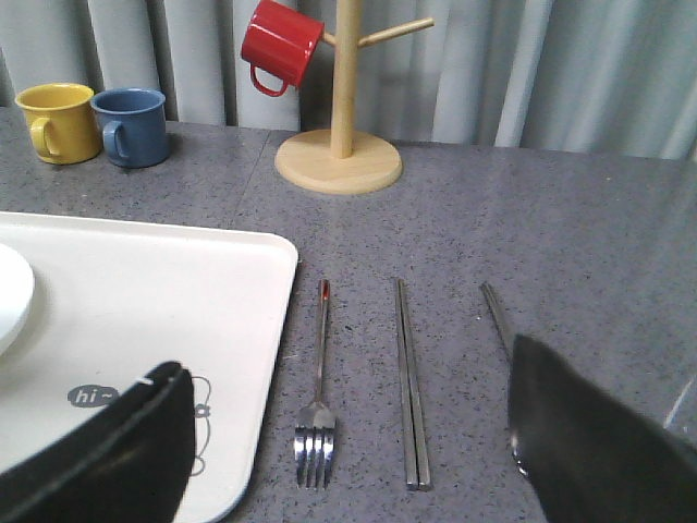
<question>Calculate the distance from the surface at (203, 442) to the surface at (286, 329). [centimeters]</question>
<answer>about 10.8 cm</answer>
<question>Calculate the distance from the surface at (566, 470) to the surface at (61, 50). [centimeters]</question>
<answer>about 74.8 cm</answer>
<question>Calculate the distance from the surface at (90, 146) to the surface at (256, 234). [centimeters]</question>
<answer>about 25.2 cm</answer>
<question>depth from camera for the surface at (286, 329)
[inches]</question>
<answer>about 16.1 in</answer>
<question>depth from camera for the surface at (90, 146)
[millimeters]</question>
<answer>about 596 mm</answer>
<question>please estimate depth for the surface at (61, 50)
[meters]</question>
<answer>about 0.667 m</answer>
